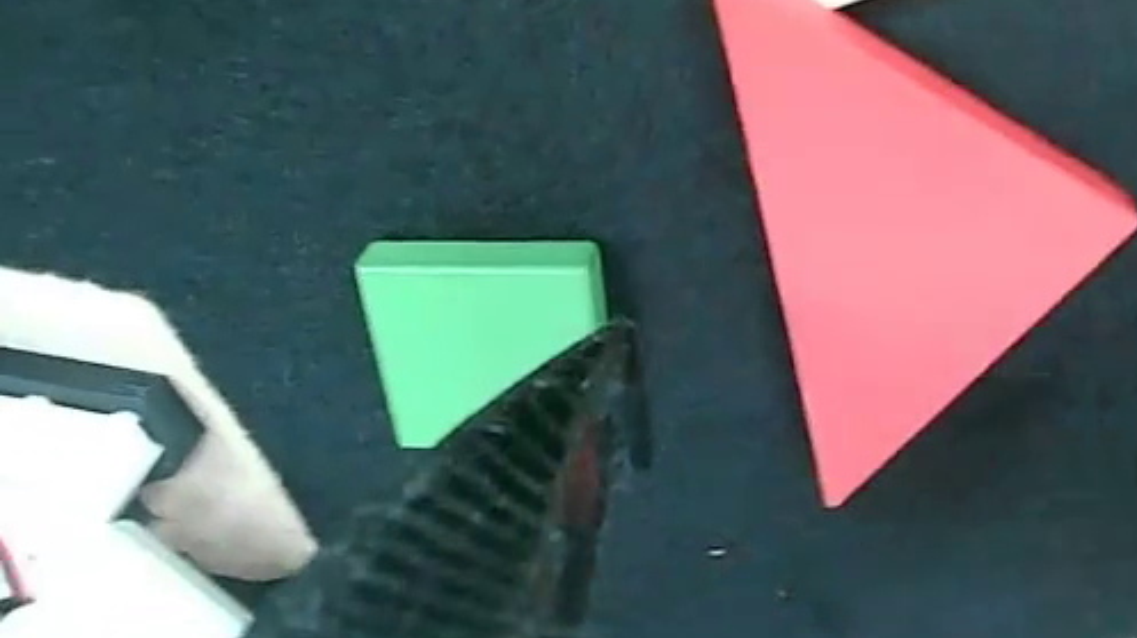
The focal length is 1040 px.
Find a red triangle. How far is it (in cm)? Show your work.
Location: (913, 209)
Endpoints: (763, 226), (1076, 158)
Span in the image = sqrt((1076 - 763)^2 + (226 - 158)^2) = 320 px
Real span: about 4.4 cm
Distance from the camera = focal length * real span / span in the image = 1040 * 4.4 / 320 = 14.3 cm
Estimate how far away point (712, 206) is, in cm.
15.3
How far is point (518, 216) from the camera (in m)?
0.156
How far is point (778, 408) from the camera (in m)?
0.170
